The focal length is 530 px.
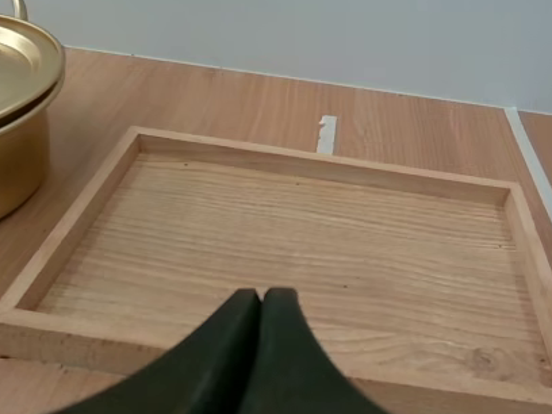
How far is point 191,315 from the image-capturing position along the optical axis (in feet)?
0.85

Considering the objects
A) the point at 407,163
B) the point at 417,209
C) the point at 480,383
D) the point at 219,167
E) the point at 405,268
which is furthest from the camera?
the point at 407,163

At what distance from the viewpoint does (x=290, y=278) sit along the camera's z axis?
0.917ft

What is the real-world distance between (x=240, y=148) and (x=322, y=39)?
0.529 ft

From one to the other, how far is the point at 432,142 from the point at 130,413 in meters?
0.38

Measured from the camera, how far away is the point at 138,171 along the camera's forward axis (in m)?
0.34

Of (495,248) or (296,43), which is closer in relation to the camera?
(495,248)

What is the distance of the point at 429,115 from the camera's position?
1.445 ft

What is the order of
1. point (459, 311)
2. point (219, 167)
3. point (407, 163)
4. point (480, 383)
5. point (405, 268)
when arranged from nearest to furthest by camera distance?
point (480, 383) → point (459, 311) → point (405, 268) → point (219, 167) → point (407, 163)

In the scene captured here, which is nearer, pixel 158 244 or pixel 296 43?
pixel 158 244

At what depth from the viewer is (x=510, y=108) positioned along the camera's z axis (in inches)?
18.06

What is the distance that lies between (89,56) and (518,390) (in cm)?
43.3

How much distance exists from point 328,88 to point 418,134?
0.319 feet

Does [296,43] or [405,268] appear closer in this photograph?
[405,268]

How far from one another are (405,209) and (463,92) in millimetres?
189

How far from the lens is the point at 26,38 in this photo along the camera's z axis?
12.99 inches

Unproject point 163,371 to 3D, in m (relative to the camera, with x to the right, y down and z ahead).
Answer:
(-0.016, 0.023, 0.078)

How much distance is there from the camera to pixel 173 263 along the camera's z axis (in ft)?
0.93

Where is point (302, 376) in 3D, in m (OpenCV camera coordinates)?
(0.004, 0.024, 0.077)

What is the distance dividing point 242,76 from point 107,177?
19.9cm

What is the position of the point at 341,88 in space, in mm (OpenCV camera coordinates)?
(60, -108, 467)

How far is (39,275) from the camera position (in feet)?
0.83

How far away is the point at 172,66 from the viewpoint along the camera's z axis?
1.560 ft
